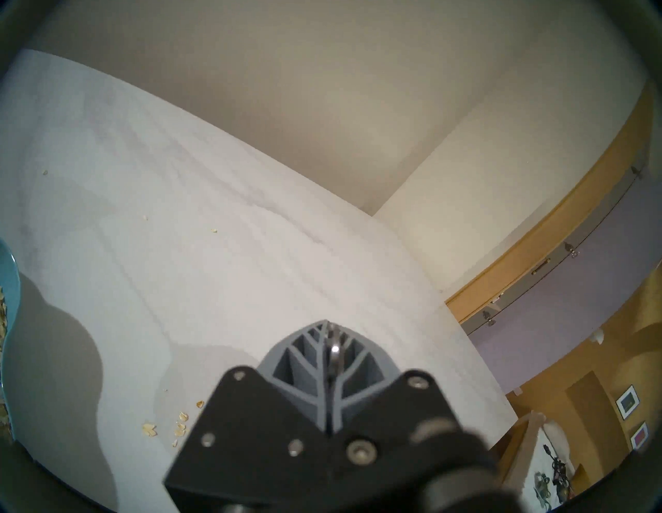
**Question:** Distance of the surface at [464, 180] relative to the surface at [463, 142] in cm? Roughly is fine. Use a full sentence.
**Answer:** Taking depth into account, the surface at [463, 142] and the surface at [464, 180] are 20 centimeters apart.

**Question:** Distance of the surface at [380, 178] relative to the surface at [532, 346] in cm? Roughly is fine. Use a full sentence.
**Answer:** Taking depth into account, the surface at [532, 346] and the surface at [380, 178] are 151 centimeters apart.

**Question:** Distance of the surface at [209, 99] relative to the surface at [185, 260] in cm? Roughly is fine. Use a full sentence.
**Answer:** Taking depth into account, the surface at [185, 260] and the surface at [209, 99] are 72 centimeters apart.

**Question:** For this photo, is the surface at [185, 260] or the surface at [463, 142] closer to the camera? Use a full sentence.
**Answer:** Between the surface at [185, 260] and the surface at [463, 142], the one more in the foreground is the surface at [185, 260].

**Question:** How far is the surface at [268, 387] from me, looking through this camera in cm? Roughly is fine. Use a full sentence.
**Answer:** Judging by eye, the surface at [268, 387] is 7 centimeters from the camera.

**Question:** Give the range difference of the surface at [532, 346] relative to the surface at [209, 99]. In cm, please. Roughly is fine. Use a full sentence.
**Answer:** Seen from the camera, the surface at [532, 346] lies further off than the surface at [209, 99] by about 75 centimeters.

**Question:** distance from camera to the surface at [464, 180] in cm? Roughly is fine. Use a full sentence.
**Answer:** The distance from the camera to the surface at [464, 180] is 103 centimeters.

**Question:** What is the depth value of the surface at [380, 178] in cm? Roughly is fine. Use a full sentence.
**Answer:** From the lens, the surface at [380, 178] is about 120 centimeters away.

